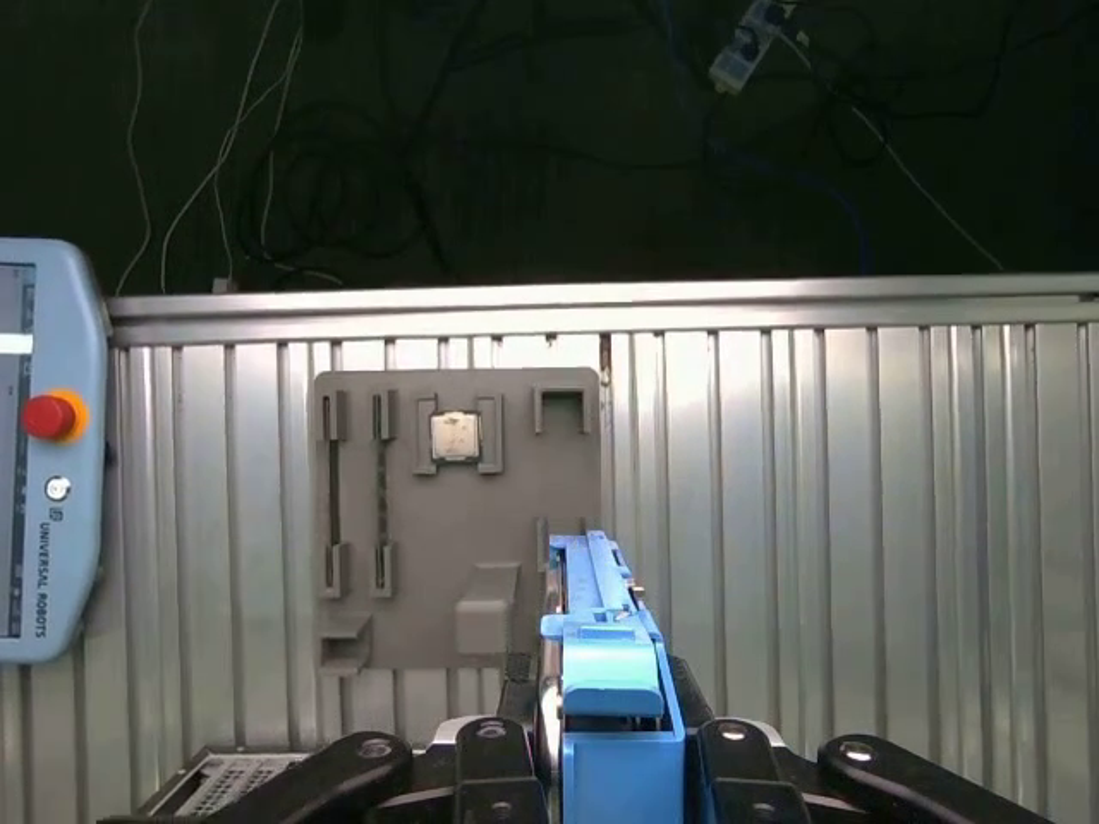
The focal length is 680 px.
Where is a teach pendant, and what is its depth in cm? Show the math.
Position in the image: (43, 466)
Edges: (54, 241), (54, 658)
Size in the image = 658 - 241 = 417 px
Real size ≈ 29.1 cm
Depth = focal length * real size / size in the image = 680 * 29.1 / 417 = 47.5 cm
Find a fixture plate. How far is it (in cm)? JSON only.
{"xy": [455, 517], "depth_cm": 49.3}
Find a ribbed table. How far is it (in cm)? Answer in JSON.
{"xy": [859, 517], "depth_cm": 50.6}
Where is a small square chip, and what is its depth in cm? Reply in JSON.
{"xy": [455, 438], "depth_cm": 48.3}
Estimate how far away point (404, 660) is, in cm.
49.4
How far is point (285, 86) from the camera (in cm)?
133.6
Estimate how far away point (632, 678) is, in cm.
11.6
